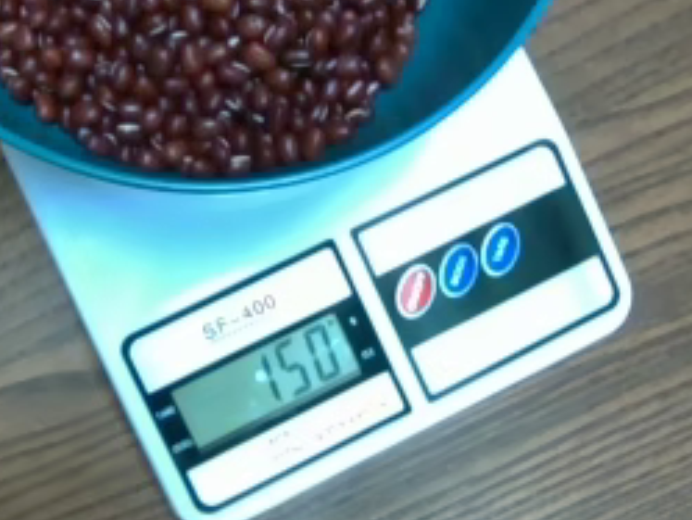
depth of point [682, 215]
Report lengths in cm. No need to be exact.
About 30 cm.
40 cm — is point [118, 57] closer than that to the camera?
Yes.
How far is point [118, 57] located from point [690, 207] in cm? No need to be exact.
About 19 cm.
